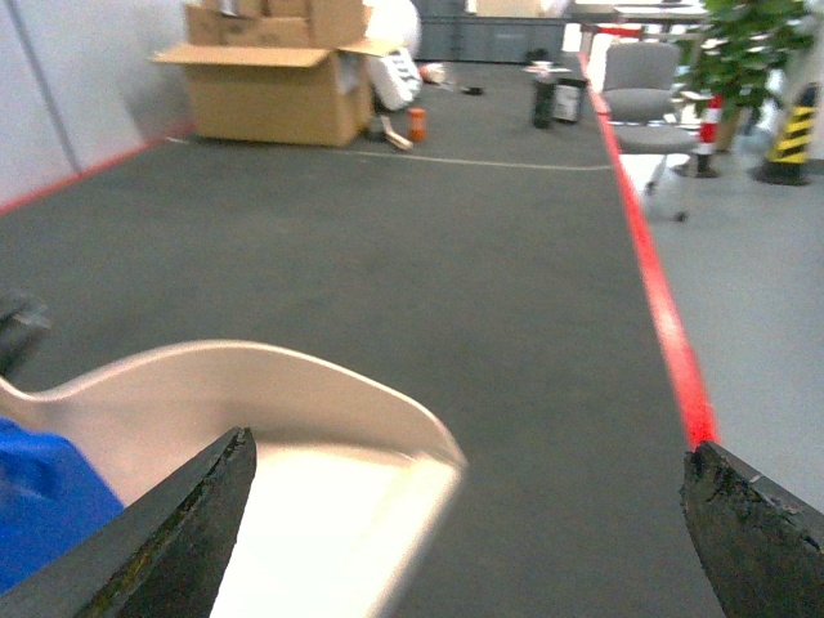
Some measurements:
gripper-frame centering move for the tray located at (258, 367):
left 9.4cm, down 8.4cm
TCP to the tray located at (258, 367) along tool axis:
14.0cm
